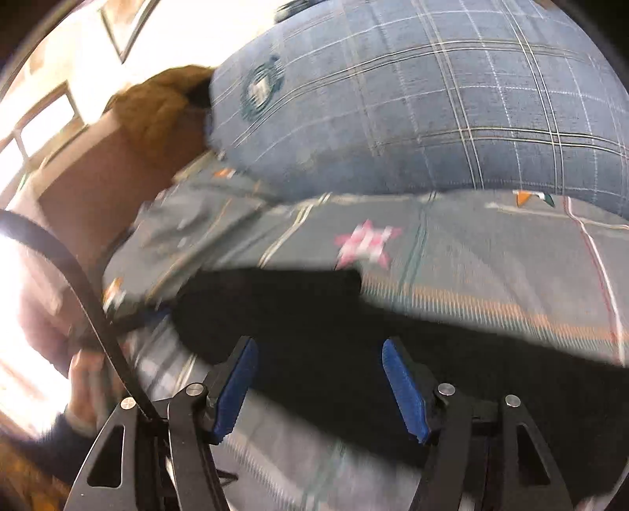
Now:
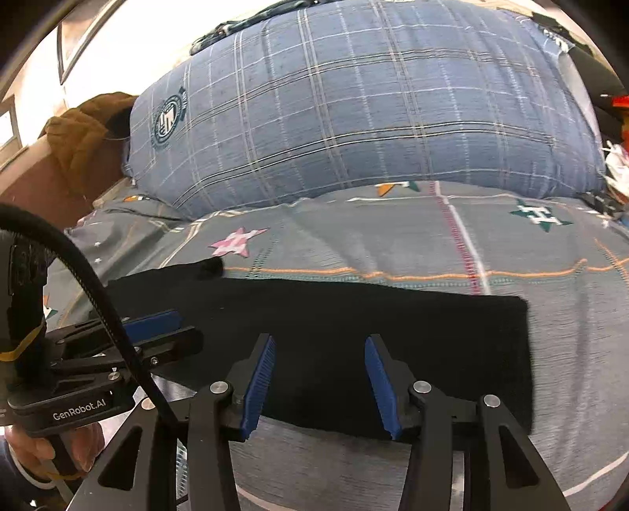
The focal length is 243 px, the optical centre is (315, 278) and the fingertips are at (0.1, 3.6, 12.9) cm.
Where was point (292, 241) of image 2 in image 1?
[443, 253]
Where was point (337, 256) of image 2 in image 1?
[501, 286]
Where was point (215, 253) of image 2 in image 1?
[343, 254]
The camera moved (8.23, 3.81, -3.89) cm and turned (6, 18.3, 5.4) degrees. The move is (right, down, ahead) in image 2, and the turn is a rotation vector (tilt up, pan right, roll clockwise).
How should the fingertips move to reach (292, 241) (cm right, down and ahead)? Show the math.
Same point in image 1: (443, 253)
Lens distortion: too large to triangulate
Depth by eye ~ 29.8 cm
Right of the camera = (x - centre x) * depth / focal length = (292 - 315) * 29.8 / 243 = -2.8 cm
Down from the camera = (y - centre y) * depth / focal length = (241 - 278) * 29.8 / 243 = -4.5 cm
From the fingertips = (right, down, depth) - fingertips = (-2.8, -4.5, 29.8) - (0.1, 3.6, 12.9) = (-2.9, -8.1, 16.9) cm
Between the fingers? no
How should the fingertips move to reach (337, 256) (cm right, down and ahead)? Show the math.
Same point in image 1: (501, 286)
Lens distortion: too large to triangulate
Depth by eye ~ 24.9 cm
Right of the camera = (x - centre x) * depth / focal length = (337 - 315) * 24.9 / 243 = 2.3 cm
Down from the camera = (y - centre y) * depth / focal length = (256 - 278) * 24.9 / 243 = -2.3 cm
From the fingertips = (right, down, depth) - fingertips = (2.3, -2.3, 24.9) - (0.1, 3.6, 12.9) = (2.2, -5.9, 12.0) cm
Between the fingers? no
